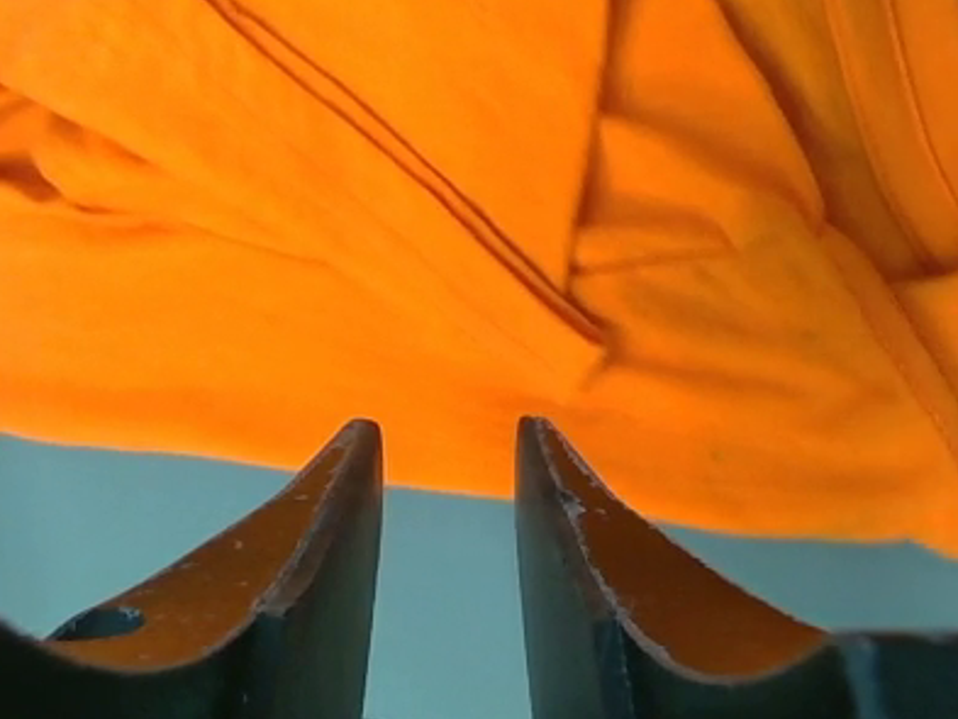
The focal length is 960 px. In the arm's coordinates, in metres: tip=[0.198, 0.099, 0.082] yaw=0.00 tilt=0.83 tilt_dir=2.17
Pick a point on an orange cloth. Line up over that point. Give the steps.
Orange cloth: at (230, 81)
Spot straight below the gripper: (616, 340)
Gap right in the image ≈ -0.105 m
Gap up in the image ≈ 0.054 m
Image right, in the arm's axes = (cos(yaw), sin(yaw)) = (cos(0.00), sin(0.00)) = (1.000, 0.000)
Image up, in the arm's axes = (-sin(yaw), cos(yaw)) = (0.000, 1.000)
Move = gap right × image right + gap up × image up = -0.105 × (1.000, 0.000) + 0.054 × (0.000, 1.000) = (-0.105, 0.054) m
New position = tip + move = (0.198, 0.099) + (-0.105, 0.054) = (0.093, 0.153) m
Distance to move = √((-0.105)² + 0.054²) = 0.118 m
Lined up before the move (within 0.02 m)? 0.118 ≥ 0.02, so no
